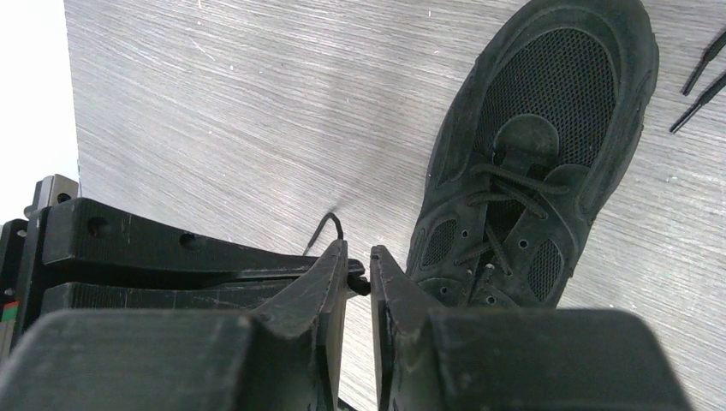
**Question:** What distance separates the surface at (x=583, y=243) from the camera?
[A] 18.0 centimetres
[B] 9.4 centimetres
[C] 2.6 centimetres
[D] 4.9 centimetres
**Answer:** [A]

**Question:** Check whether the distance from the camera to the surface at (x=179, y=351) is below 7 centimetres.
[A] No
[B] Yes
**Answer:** [B]

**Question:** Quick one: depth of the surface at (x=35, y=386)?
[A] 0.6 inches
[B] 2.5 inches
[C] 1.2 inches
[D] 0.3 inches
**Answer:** [C]

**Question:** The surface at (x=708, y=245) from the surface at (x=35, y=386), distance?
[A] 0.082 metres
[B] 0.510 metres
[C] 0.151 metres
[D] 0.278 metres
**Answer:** [D]

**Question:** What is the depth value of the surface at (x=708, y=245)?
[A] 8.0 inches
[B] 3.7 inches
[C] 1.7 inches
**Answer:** [A]

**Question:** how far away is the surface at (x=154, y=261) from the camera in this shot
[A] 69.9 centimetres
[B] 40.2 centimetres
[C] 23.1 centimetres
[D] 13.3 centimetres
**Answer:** [D]

